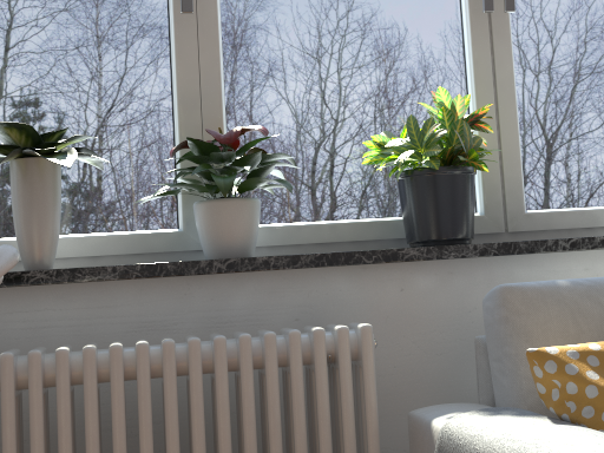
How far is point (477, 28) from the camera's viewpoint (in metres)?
2.68

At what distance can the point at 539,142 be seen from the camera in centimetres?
273

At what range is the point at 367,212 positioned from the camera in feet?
8.66

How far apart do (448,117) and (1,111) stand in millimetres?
1053

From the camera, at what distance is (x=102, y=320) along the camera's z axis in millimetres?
2273

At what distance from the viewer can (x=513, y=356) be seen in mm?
2061

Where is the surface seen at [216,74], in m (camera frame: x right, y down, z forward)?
(-0.21, -0.37, 2.56)

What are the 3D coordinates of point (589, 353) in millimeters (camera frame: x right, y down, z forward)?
(494, 219, 1781)

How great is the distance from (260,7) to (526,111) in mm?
749

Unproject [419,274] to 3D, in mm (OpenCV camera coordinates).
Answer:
(269, 109, 2388)

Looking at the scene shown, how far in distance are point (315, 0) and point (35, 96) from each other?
0.72m

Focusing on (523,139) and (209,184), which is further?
(523,139)

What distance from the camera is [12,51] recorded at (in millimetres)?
2532

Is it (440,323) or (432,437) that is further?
(440,323)

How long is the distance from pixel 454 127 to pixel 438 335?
1.60ft

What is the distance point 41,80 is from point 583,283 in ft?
4.42

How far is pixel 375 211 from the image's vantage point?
264 centimetres

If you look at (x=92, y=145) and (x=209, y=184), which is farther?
(x=92, y=145)

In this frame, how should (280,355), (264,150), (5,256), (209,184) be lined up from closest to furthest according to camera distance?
(5,256)
(280,355)
(209,184)
(264,150)

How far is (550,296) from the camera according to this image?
2.09m

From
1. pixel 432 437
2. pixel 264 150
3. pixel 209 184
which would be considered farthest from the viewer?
pixel 264 150

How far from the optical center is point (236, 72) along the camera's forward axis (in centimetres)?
261

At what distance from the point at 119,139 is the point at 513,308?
1.05 m
